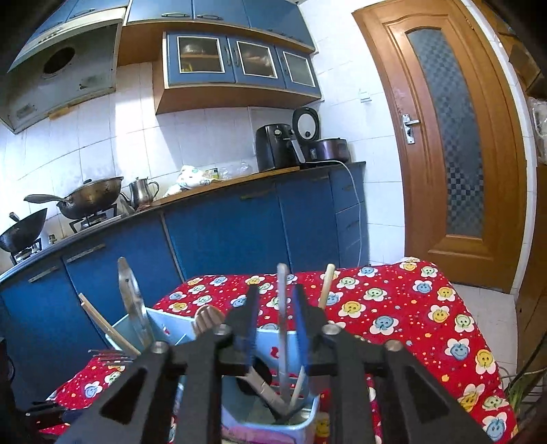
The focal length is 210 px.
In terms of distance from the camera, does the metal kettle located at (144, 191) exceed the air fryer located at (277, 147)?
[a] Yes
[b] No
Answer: b
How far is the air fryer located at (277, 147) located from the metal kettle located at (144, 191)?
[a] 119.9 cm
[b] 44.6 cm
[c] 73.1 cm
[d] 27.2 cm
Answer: c
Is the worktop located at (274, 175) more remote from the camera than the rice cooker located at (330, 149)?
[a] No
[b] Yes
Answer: a
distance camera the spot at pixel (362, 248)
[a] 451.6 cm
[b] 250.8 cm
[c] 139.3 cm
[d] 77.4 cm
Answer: c
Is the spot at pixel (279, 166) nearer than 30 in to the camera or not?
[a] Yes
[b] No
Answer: b
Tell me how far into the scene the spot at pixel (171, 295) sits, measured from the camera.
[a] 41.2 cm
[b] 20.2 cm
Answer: a
